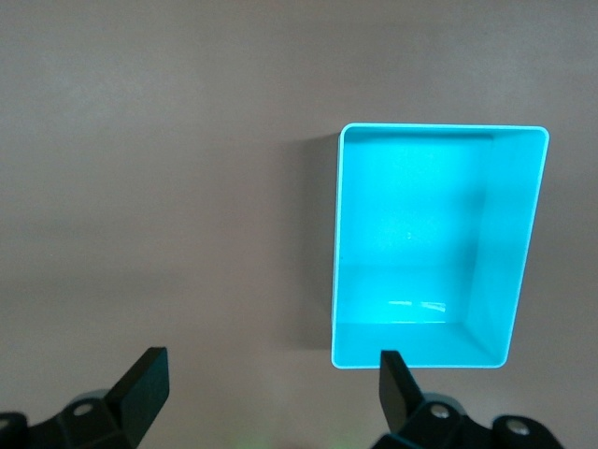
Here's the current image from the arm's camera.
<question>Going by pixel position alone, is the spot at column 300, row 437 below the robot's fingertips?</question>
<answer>Yes.</answer>
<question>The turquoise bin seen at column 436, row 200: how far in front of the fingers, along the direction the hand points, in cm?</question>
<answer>37.1cm.</answer>
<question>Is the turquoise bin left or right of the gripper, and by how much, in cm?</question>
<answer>Right 21.2cm.</answer>
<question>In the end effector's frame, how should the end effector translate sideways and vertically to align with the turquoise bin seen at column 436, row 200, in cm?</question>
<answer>Right 21.2cm; up 5.4cm.</answer>
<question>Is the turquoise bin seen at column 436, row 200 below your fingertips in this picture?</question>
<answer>No.</answer>
